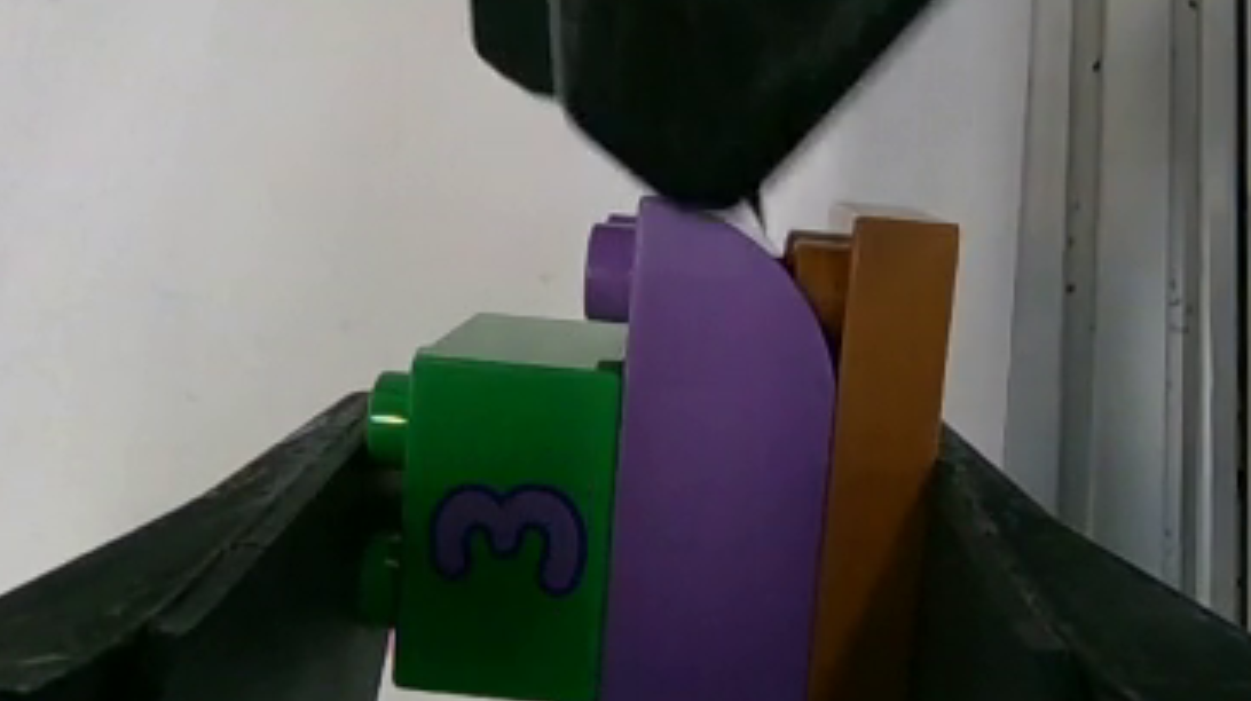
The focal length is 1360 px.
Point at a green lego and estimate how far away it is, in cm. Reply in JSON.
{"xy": [503, 424], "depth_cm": 12.1}
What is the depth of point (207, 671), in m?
0.089
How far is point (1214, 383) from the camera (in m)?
0.372
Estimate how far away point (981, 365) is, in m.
0.377
